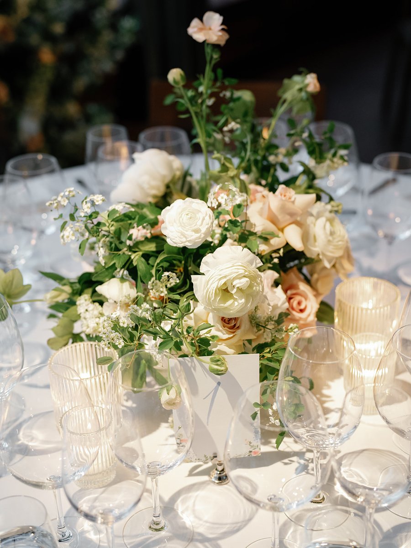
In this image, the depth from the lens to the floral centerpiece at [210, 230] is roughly 1.19m.
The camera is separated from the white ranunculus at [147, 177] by 1.38m.
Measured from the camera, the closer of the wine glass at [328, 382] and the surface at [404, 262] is the wine glass at [328, 382].
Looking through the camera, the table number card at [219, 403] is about 1.20m away.
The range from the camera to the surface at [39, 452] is 1.13m.
